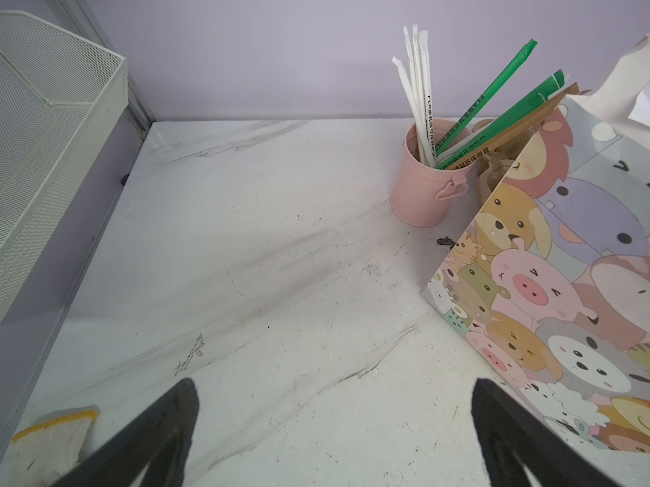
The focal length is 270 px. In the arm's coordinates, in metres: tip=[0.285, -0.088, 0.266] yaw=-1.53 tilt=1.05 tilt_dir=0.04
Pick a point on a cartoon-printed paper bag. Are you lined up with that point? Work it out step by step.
Cartoon-printed paper bag: at (582, 285)
Going straight down, the gripper lands at: (335, 424)
Error right in the picture ≈ 0.158 m
Error up in the picture ≈ 0.063 m
Picture right, in the arm's axes = (cos(yaw), sin(yaw)) = (cos(-1.53), sin(-1.53)) = (0.041, -0.999)
Picture up, in the arm's axes = (-sin(yaw), cos(yaw)) = (0.999, 0.041)
Move = error right × picture right + error up × picture up = 0.158 × (0.041, -0.999) + 0.063 × (0.999, 0.041) = (0.069, -0.155) m
Target = tip + move = (0.285, -0.088) + (0.069, -0.155) = (0.354, -0.243) m
Length of the move = √(0.069² + (-0.155)²) = 0.170 m
Lined up (within 0.02 m)? 0.170 ≥ 0.02, so no
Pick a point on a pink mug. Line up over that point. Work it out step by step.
Pink mug: at (425, 191)
Going straight down, the gripper lands at: (335, 424)
Error right in the picture ≈ 0.121 m
Error up in the picture ≈ 0.240 m
Picture right, in the arm's axes = (cos(yaw), sin(yaw)) = (cos(-1.53), sin(-1.53)) = (0.041, -0.999)
Picture up, in the arm's axes = (-sin(yaw), cos(yaw)) = (0.999, 0.041)
Move = error right × picture right + error up × picture up = 0.121 × (0.041, -0.999) + 0.240 × (0.999, 0.041) = (0.245, -0.111) m
Target = tip + move = (0.285, -0.088) + (0.245, -0.111) = (0.530, -0.199) m
Length of the move = √(0.245² + (-0.111)²) = 0.269 m
Lined up before the move (within 0.02 m)? 0.269 ≥ 0.02, so no
